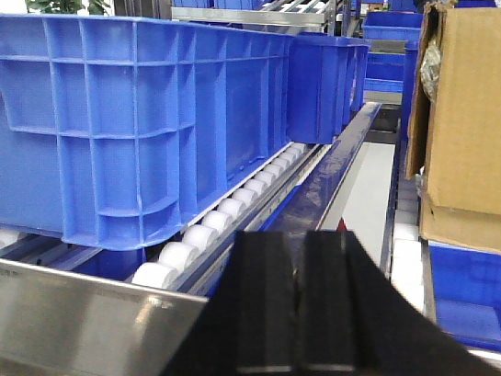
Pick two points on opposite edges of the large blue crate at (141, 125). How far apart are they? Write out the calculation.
Real span ≈ 17.8 cm
Opposite edges: (137, 247), (146, 19)
Apparent span = sqrt((146 - 137)^2 + (247 - 19)^2) = 228 px
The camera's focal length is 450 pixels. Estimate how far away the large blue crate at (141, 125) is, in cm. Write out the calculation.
Depth = focal length * real span / apparent span = 450 * 17.8 / 228 = 35.1 cm
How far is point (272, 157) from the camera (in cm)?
67.9
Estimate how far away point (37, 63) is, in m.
0.351
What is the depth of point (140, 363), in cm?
28.7
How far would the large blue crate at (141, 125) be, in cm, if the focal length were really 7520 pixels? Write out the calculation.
Depth = focal length * real span / apparent span = 7520 * 17.8 / 228 = 587.1 cm
